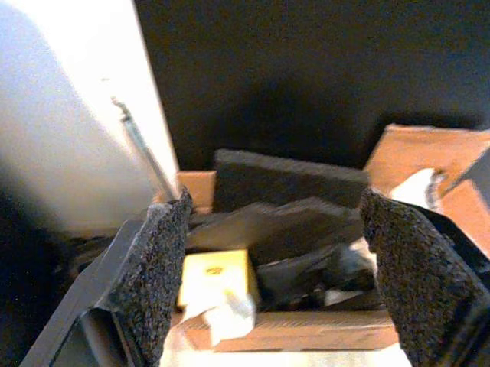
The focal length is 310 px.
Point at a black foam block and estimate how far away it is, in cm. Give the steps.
Position in the image: (249, 177)
Edges: (216, 180), (366, 185)
Span in pixels = sqrt((366 - 216)^2 + (185 - 180)^2) = 150 px
Physical span: about 22.3 cm
Distance from the camera = focal length * physical span / span in pixels = 310 * 22.3 / 150 = 46.1 cm
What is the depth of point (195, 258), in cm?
46.6
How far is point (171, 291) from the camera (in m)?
0.09
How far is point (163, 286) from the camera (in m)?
0.08
